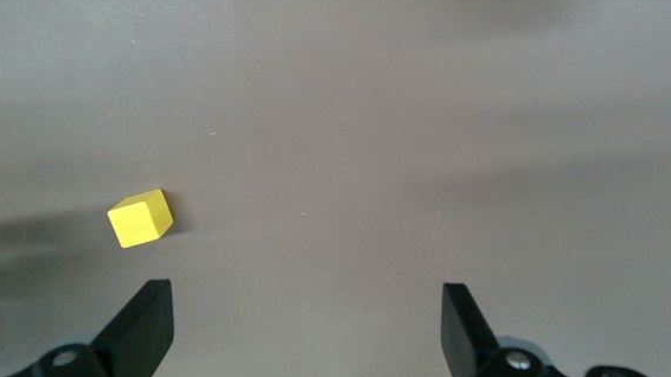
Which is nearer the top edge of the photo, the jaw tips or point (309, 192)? point (309, 192)
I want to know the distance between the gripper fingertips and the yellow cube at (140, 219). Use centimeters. 44 cm
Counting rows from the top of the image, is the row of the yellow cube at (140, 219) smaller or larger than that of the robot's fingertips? smaller
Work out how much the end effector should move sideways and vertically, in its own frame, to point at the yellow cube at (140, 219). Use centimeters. 22 cm left and 9 cm down
